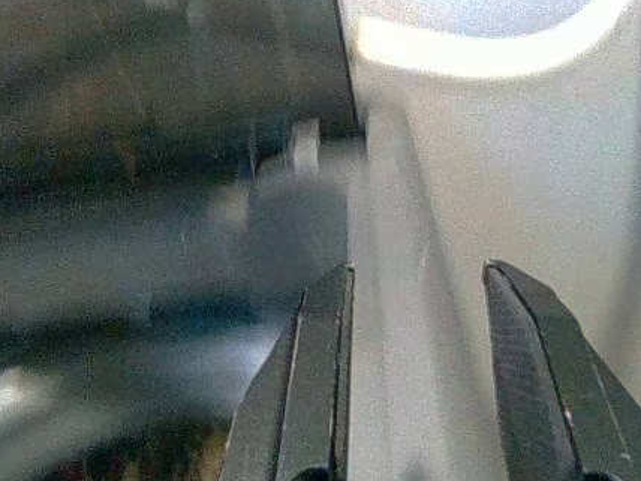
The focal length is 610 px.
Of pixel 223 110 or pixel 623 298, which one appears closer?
pixel 223 110

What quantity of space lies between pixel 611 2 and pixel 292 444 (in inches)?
16.00

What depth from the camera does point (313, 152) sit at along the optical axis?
35.7 centimetres

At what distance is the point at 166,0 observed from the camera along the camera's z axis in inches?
13.68

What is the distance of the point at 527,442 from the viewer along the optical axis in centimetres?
8.4

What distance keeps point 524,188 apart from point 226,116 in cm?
31.8

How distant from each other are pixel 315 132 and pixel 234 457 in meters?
0.301

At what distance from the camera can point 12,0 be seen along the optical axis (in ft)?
1.184

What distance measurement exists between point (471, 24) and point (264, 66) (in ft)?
0.732

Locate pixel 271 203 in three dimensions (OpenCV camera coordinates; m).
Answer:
(-0.029, -0.023, 0.372)

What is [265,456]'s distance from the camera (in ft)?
0.242

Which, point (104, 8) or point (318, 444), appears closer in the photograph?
point (318, 444)

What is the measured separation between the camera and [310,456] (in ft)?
0.236

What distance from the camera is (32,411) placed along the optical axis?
463 mm

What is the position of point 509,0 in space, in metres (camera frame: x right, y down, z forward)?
(0.157, -0.199, 0.482)

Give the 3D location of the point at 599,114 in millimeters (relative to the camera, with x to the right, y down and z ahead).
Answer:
(254, -114, 529)

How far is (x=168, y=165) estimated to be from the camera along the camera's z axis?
390 mm

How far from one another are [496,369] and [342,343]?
3.3 centimetres

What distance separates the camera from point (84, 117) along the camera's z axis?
0.391 m

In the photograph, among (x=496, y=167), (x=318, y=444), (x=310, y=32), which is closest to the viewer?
(x=318, y=444)

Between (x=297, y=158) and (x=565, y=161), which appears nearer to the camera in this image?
(x=297, y=158)

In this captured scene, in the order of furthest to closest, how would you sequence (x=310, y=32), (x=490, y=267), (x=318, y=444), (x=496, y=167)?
(x=496, y=167), (x=310, y=32), (x=490, y=267), (x=318, y=444)

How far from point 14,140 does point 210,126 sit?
0.136 metres
